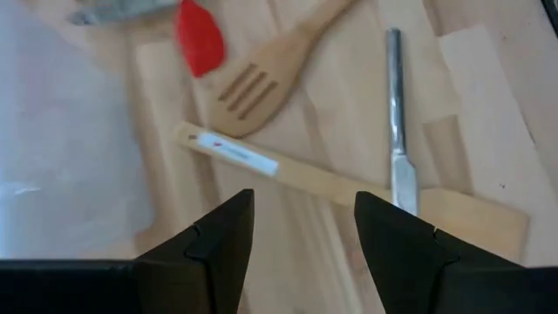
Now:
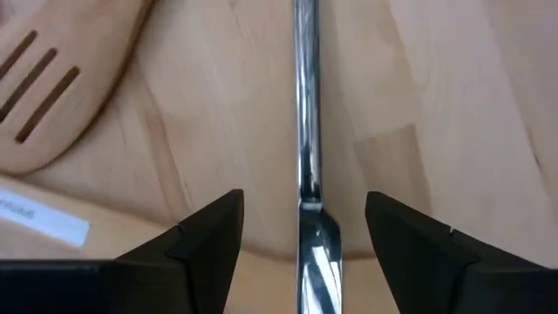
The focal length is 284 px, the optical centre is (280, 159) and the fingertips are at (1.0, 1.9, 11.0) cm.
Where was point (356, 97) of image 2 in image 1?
[422, 100]
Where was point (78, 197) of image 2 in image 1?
[268, 150]
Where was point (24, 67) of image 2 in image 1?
[247, 82]
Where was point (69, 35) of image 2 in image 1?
[271, 65]
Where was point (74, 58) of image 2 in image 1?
[274, 76]
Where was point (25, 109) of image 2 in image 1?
[245, 103]
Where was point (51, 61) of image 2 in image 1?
[261, 78]
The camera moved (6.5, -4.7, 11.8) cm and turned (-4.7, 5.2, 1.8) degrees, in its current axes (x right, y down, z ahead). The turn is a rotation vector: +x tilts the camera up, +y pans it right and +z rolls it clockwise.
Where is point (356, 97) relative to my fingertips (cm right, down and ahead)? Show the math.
In image 1: (422, 100)
Lens distortion: small, but there's too little parallax to triangulate reliably
Depth ≈ 14.0 cm
Right of the camera = (x - centre x) * depth / focal length = (356 - 280) * 14.0 / 284 = 3.7 cm
Down from the camera = (y - centre y) * depth / focal length = (97 - 159) * 14.0 / 284 = -3.1 cm
Offset = (right, down, depth) - fingertips = (3.7, -3.1, 14.0) - (1.0, 1.9, 11.0) = (2.7, -5.0, 3.0) cm
Is that point where the fingertips would close? no
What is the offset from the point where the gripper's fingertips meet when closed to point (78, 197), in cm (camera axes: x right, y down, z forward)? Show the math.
In image 1: (268, 150)
Lens distortion: small
Corrected for the turn = (268, 150) rotated by (4.7, -5.2, -1.8) degrees = (241, 127)
Disparity in x = 241 - 78 = 163 px
Pixels from centre = 241 - 280 = -39 px
Depth = (focal length * move right - pixels from centre * move ahead) / disparity = (284 * 6.5 - (-39) * 11.8) / 163 = (1846 - (-460.2)) / 163 = 2306.2 / 163 = 14.1 cm
Right of the camera ≈ -10.2 cm
Down from the camera ≈ 2.0 cm
Offset = (right, down, depth) - fingertips = (-10.2, 2.0, 14.1) - (1.0, 1.9, 11.0) = (-11.2, 0.1, 3.1) cm
Is that point where the fingertips would close? no
